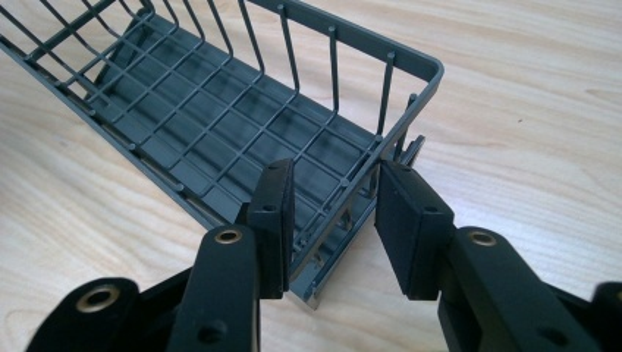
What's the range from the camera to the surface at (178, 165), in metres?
0.204 m
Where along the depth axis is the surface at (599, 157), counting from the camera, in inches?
7.6 in
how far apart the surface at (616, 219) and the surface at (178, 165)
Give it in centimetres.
26.0 cm
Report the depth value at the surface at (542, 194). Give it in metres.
0.189 m
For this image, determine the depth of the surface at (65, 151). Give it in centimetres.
24.5 cm
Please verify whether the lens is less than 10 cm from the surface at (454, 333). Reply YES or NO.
YES
